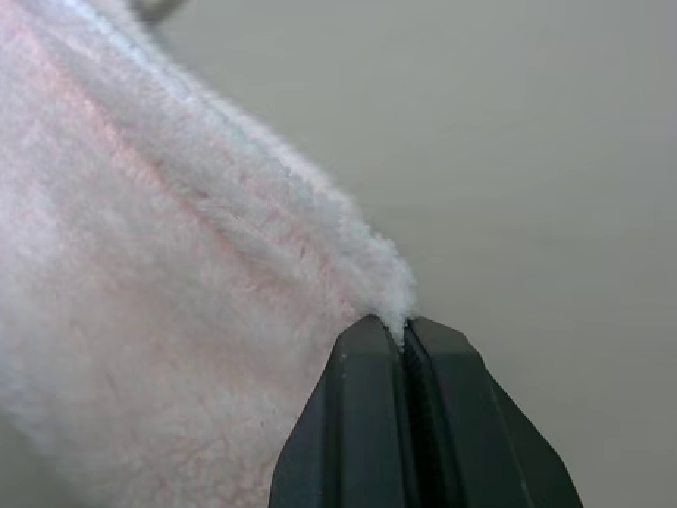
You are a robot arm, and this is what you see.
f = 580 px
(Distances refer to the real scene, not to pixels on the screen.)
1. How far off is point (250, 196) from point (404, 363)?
4.4 cm
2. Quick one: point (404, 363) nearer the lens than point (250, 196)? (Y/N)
Y
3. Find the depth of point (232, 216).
10.8 cm
